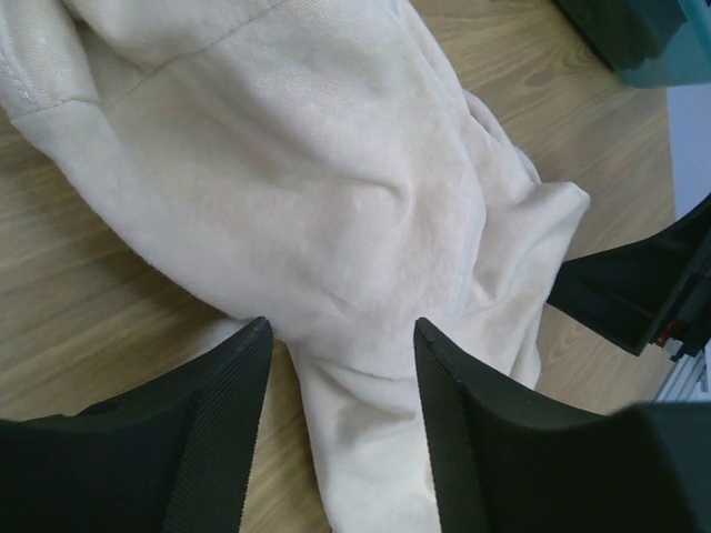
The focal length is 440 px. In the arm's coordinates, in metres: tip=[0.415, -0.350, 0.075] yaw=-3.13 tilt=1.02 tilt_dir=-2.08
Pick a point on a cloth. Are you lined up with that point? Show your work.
Cloth: pixel (333, 200)
Going straight down, the gripper lands at: (308, 319)
Error right in the image ~ 0.012 m
Error up in the image ~ 0.046 m
Image right, in the arm's axes = (cos(yaw), sin(yaw)) = (cos(-3.13), sin(-3.13)) = (-1.000, -0.012)
Image up, in the arm's axes = (-sin(yaw), cos(yaw)) = (0.012, -1.000)
Move = error right * image right + error up * image up = 0.012 * (-1.000, -0.012) + 0.046 * (0.012, -1.000) = (-0.011, -0.046) m
Goal = tip + move = (0.415, -0.350) + (-0.011, -0.046) = (0.404, -0.396) m
Length of the move = sqrt((-0.011)**2 + (-0.046)**2) = 0.047 m
Lined up (within 0.02 m)? 0.047 >= 0.02, so no
